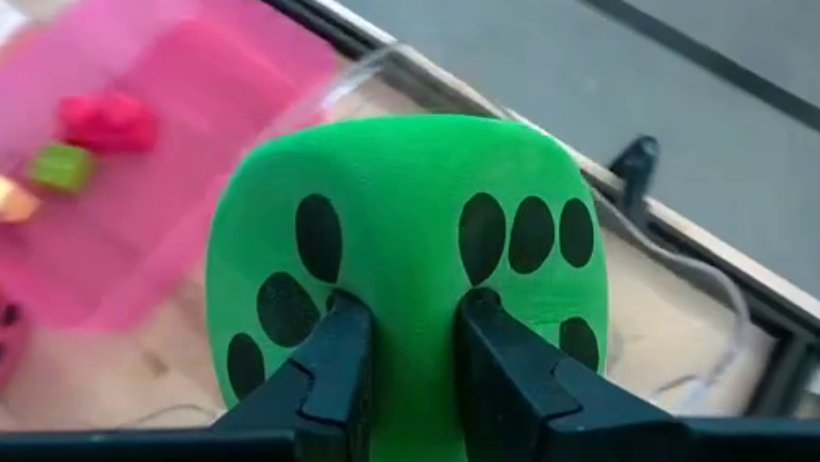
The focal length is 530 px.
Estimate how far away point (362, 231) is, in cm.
9.9
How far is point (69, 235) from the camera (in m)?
0.391
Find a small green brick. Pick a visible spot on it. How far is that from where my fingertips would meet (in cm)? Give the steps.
Where the fingertips would meet: pixel (422, 323), depth ≈ 10.9 cm
Small green brick: pixel (62, 165), depth ≈ 38.6 cm
Ahead = object depth - fingertip depth = 38.6 - 10.9 = 27.7 cm
Right of the fingertips ≈ -23.6 cm
Down from the fingertips ≈ -6.7 cm
Distance = √(ahead² + right² + down²) = √(27.7² + (-23.6)² + (-6.7)²) = 37.0 cm
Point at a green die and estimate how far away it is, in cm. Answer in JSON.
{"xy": [406, 209], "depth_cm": 9.7}
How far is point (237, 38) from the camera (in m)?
0.439
